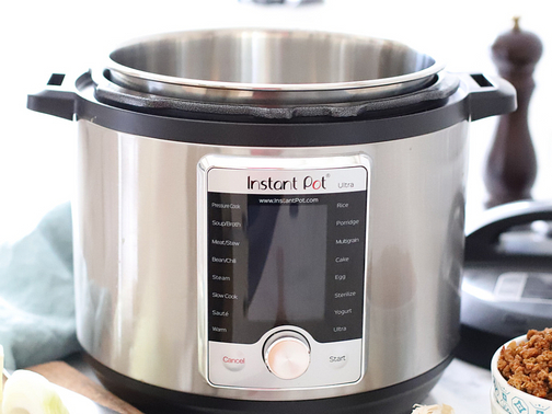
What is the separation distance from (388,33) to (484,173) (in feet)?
1.30

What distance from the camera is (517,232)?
114cm

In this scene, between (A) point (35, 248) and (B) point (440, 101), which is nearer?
(B) point (440, 101)

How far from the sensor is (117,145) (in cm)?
70

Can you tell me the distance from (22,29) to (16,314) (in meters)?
1.13

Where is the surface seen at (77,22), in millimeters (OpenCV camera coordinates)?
(-397, -368, 1862)

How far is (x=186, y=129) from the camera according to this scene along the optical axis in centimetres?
66

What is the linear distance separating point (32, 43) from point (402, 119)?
4.40 ft

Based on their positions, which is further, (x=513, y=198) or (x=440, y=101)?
(x=513, y=198)

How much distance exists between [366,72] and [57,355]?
40cm

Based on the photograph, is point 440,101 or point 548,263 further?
point 548,263

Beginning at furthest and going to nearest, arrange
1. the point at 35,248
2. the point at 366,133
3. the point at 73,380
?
the point at 35,248 → the point at 73,380 → the point at 366,133

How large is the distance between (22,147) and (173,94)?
102cm

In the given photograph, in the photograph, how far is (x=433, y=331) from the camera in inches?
29.8

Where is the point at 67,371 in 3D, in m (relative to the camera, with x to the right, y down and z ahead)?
(-0.19, 0.15, 0.84)

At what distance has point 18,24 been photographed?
74.0 inches

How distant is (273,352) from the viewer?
26.9 inches

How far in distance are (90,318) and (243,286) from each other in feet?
0.54

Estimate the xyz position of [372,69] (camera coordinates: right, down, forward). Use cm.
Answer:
(9, -13, 89)

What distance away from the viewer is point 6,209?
138 centimetres

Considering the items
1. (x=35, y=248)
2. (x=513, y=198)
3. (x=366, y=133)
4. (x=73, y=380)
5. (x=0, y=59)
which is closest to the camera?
(x=366, y=133)

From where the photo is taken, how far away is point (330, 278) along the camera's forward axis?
688mm

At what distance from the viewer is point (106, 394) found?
0.79 m
